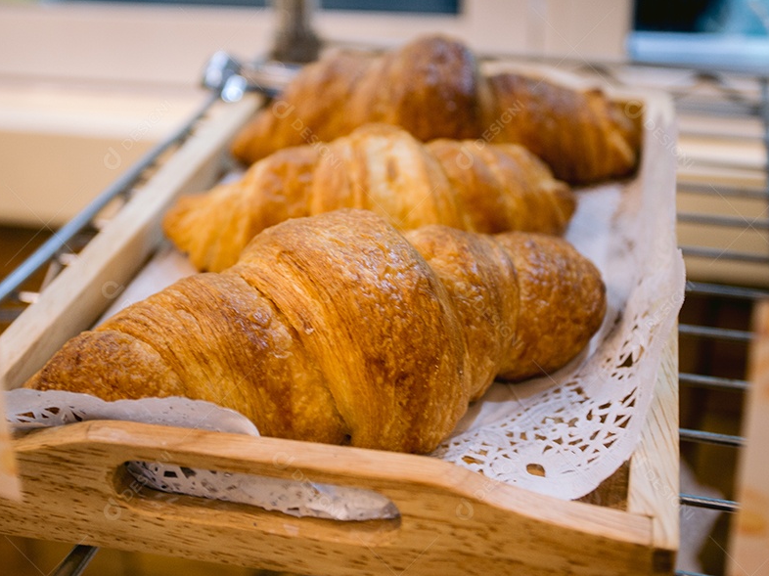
Could you estimate how far the croissant seen at <349, 328> is from the camera?

About 36.5 cm

What's the camera's distance to the point at <655, 381>?

About 37.1 cm

Estimate the true distance between the croissant seen at <349, 328> and the point at <655, 381>.

About 8.1 cm

The point at <309, 348> is how far from the camera?

About 36.9 cm

Looking at this photo, what's the depth of the point at <332, 411>?

About 37.1 cm

How far into the scene is the point at <539, 436>, counting from the camera?

About 38.3 cm

Distance of the point at <332, 411> relative to the point at <309, 348>?

About 1.7 cm

